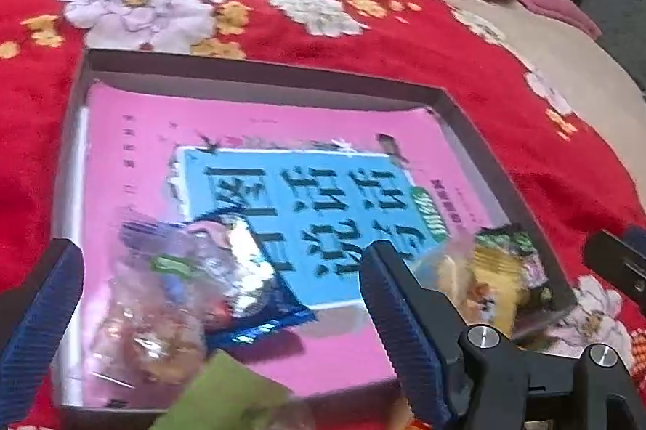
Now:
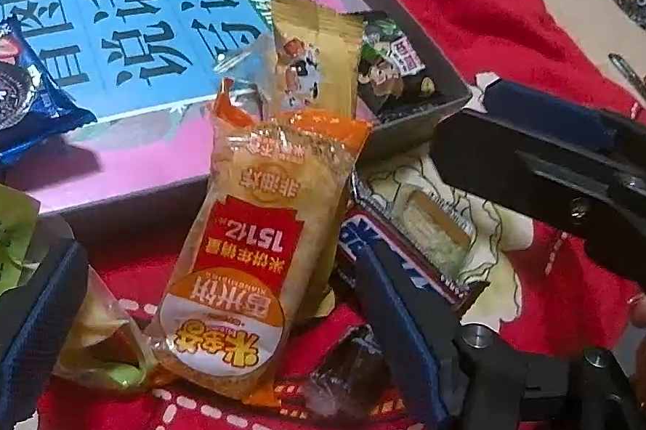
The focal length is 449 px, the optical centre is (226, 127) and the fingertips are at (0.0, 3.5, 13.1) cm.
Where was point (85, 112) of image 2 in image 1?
[306, 309]
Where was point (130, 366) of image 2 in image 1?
out of view
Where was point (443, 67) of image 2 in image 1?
[560, 279]
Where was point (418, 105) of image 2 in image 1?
[537, 311]
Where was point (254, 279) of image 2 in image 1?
out of view
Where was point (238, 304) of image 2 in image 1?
out of view
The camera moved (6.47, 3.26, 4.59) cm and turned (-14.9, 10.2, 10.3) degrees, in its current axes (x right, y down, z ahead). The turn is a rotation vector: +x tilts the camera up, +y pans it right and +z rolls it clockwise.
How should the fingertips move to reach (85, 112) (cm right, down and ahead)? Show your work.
In image 1: (306, 309)
Lens distortion: too large to triangulate
Depth by eye ≈ 16.6 cm
Right of the camera ≈ -5.4 cm
Down from the camera ≈ -0.6 cm
From the fingertips = (right, down, depth) − fingertips = (-5.4, -0.6, 16.6) − (0.0, 3.5, 13.1) = (-5.4, -4.1, 3.5) cm
Between the fingers? no
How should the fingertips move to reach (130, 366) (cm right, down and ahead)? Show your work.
In image 1: out of view, so can't triangulate
Depth by eye ≈ 12.5 cm
Right of the camera ≈ -3.0 cm
Down from the camera ≈ 7.5 cm
From the fingertips = (right, down, depth) − fingertips = (-3.0, 7.5, 12.5) − (0.0, 3.5, 13.1) = (-3.0, 4.0, -0.6) cm
Between the fingers? no
